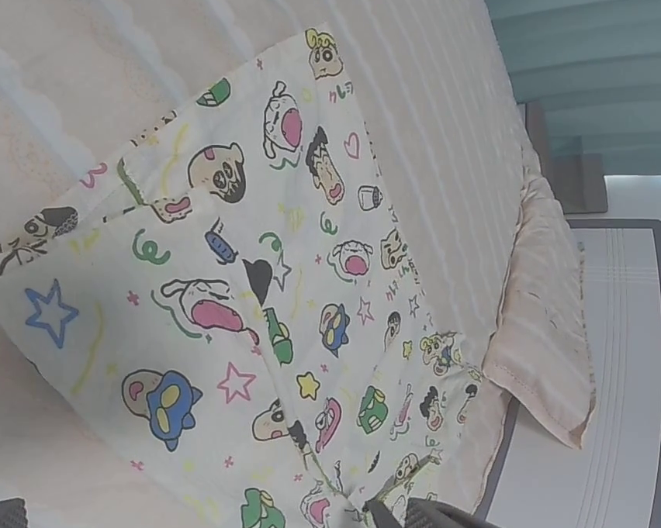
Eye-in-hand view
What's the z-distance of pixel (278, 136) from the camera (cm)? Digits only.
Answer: 28.0
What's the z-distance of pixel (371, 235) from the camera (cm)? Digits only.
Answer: 39.0
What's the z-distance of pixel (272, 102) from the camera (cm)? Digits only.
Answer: 27.6
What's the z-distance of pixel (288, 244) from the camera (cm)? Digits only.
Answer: 29.1
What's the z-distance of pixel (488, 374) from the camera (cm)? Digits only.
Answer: 81.2
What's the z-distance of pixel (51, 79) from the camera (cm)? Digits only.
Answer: 15.4
